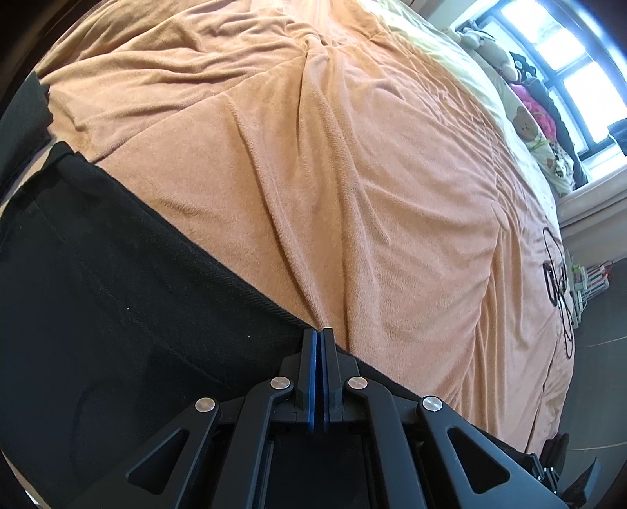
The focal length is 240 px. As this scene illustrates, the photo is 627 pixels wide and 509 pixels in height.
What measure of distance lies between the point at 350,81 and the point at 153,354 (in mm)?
324

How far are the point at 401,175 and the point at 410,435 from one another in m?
0.23

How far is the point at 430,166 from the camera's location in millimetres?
242

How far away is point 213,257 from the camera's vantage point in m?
0.14

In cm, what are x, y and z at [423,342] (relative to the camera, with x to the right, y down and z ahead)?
(9.3, 6.1, 18.5)

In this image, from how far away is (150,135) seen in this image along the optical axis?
140 mm

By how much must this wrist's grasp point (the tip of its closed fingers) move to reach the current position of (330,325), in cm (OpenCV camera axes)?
(1.1, 0.2, 2.8)

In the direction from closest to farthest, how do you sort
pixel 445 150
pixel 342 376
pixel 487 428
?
pixel 342 376
pixel 487 428
pixel 445 150

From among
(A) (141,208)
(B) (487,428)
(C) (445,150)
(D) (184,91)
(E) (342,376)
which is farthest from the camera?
(C) (445,150)

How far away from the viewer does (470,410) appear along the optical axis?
0.19m

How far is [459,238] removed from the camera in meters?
0.23

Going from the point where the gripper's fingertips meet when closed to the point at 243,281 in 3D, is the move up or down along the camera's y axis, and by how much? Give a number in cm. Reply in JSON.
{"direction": "up", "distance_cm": 2.9}

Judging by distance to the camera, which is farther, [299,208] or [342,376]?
[299,208]

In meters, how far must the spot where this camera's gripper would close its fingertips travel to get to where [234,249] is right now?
0.07

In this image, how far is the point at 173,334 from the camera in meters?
0.11

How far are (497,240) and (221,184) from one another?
0.34 meters

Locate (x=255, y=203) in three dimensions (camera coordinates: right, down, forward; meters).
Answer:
(-0.041, -0.047, 0.161)

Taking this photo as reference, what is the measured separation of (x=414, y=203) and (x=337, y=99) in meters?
0.13

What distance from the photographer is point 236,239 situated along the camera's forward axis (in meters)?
0.15

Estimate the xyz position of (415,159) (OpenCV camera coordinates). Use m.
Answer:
(0.115, -0.126, 0.235)

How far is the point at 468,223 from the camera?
246 millimetres

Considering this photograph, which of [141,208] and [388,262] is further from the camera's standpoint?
[388,262]

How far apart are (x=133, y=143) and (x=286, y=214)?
0.476 ft

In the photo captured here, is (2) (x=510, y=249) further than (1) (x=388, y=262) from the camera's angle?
Yes

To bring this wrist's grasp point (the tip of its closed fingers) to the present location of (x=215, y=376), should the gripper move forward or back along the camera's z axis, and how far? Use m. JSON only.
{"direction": "back", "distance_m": 0.022}

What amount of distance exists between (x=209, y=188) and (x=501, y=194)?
1.428 feet

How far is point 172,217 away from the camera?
0.14 m
